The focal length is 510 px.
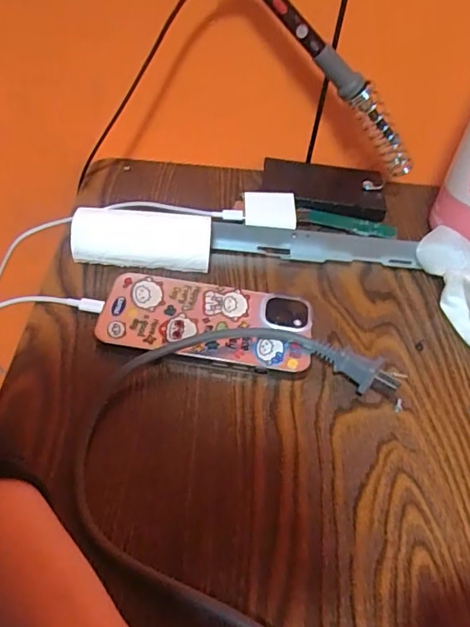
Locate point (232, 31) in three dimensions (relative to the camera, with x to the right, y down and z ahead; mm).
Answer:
(-2, -241, 450)

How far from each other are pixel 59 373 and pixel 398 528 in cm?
22.1

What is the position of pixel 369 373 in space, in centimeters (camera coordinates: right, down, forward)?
(8.4, 3.7, 32.1)

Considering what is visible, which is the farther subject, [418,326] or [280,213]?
[280,213]

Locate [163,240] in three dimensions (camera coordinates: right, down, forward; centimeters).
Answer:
(-5.3, -5.4, 38.0)

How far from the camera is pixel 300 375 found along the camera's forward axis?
1.114 ft

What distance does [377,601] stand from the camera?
0.249 meters

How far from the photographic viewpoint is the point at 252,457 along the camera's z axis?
0.299 metres

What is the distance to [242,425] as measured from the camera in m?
0.313

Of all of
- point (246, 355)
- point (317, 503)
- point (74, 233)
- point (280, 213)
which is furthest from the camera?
point (280, 213)

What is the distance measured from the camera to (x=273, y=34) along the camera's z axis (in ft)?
1.573

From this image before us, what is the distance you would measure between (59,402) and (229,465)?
112 mm

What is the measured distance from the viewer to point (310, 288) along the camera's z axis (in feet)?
1.328

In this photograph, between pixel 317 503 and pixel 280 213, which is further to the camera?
pixel 280 213

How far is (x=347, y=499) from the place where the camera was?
0.937 ft

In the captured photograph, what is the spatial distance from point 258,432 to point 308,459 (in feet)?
0.111

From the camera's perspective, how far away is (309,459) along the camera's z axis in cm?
29.9

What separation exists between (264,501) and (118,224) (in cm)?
22.1

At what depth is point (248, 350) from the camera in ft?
1.124

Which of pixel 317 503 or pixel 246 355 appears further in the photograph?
pixel 246 355

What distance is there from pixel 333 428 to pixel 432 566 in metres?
0.090

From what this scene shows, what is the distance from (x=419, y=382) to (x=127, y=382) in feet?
0.636

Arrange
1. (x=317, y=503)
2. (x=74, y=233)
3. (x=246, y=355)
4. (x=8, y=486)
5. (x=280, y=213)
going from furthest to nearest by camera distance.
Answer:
(x=280, y=213) → (x=74, y=233) → (x=246, y=355) → (x=317, y=503) → (x=8, y=486)
